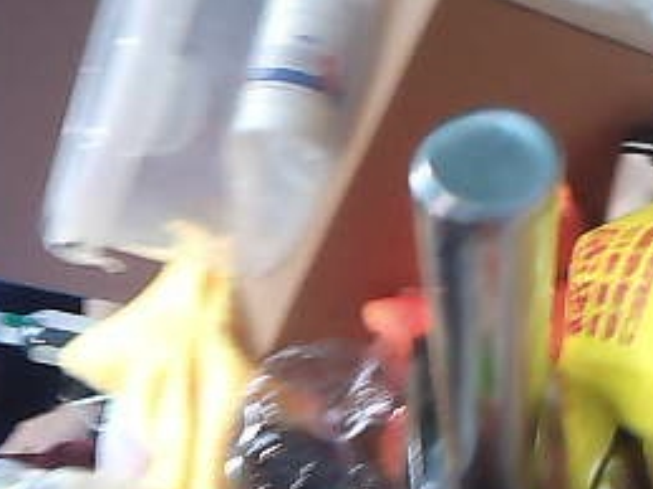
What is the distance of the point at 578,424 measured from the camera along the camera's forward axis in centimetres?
24.5

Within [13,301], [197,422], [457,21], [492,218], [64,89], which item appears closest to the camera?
[492,218]

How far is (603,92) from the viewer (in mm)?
369

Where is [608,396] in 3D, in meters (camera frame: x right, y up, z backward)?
(0.062, -0.033, -0.251)

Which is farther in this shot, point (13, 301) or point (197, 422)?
point (13, 301)

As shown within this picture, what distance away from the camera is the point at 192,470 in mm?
409

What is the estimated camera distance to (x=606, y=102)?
1.217 ft

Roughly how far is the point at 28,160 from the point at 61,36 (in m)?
0.086

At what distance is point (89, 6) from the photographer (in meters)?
0.617

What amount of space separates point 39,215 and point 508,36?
0.419m

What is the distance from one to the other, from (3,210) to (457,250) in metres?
0.590

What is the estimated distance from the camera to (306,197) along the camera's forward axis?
404 millimetres

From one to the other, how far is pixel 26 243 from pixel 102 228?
1.072 feet

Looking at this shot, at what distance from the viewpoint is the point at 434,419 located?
23.2cm

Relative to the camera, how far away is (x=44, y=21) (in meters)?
0.621

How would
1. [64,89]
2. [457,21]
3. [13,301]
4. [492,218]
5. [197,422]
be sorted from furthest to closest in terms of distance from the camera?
[13,301]
[64,89]
[197,422]
[457,21]
[492,218]

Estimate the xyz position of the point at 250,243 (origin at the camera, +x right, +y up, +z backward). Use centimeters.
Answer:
(-2.8, 0.0, -42.5)

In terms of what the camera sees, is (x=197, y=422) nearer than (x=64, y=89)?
Yes

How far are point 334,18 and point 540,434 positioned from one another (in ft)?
0.697

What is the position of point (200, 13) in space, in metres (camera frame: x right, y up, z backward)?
(-0.041, 0.075, -0.375)

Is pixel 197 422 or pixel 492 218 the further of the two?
pixel 197 422

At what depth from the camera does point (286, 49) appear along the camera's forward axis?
38.7 centimetres

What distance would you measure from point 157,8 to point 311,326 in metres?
0.121
